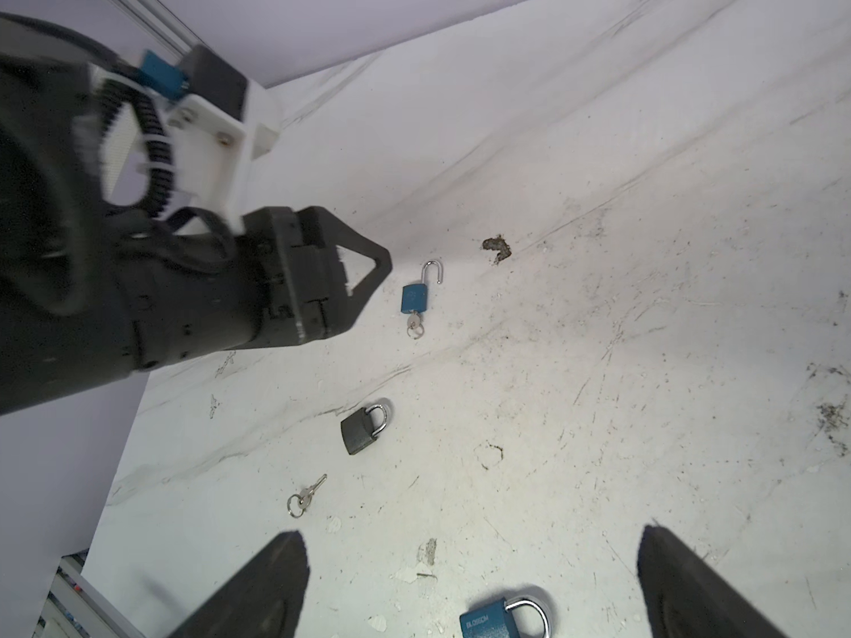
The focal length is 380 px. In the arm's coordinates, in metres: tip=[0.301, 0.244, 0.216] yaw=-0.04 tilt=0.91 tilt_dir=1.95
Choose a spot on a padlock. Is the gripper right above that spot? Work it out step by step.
Padlock: at (415, 299)
Where the gripper would land: (598, 502)
Error right in the picture ≈ -0.146 m
Error up in the picture ≈ 0.164 m
Picture right, in the arm's axes = (cos(yaw), sin(yaw)) = (cos(-0.04), sin(-0.04)) = (0.999, -0.040)
Picture up, in the arm's axes = (-sin(yaw), cos(yaw)) = (0.040, 0.999)
Move = error right * picture right + error up * picture up = -0.146 * (0.999, -0.040) + 0.164 * (0.040, 0.999) = (-0.139, 0.170) m
New position = tip + move = (0.301, 0.244) + (-0.139, 0.170) = (0.162, 0.414) m
Distance to move = sqrt((-0.139)^2 + 0.170^2) = 0.220 m
Lined up (within 0.02 m)? 0.220 >= 0.02, so no
